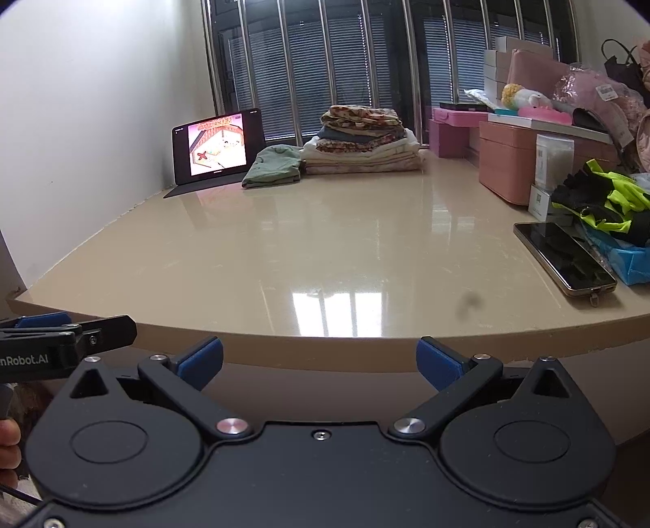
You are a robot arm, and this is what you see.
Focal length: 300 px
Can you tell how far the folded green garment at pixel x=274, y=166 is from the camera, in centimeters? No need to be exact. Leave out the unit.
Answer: 69
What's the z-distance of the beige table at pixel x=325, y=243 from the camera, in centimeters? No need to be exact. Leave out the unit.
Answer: 37
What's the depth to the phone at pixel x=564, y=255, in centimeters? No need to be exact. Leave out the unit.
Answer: 26
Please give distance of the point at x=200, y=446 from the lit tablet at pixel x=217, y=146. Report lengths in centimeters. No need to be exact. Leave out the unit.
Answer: 88
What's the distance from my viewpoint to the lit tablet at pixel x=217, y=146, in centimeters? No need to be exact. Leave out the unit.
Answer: 80
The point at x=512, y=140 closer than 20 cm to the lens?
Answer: No
